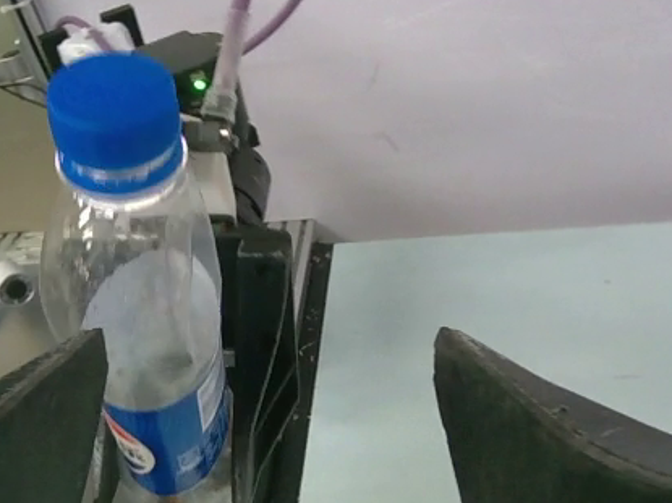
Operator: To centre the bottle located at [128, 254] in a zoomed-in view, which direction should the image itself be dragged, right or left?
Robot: right
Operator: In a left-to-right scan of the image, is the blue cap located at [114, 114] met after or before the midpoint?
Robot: before
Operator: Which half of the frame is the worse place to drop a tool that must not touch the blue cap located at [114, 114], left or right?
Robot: left
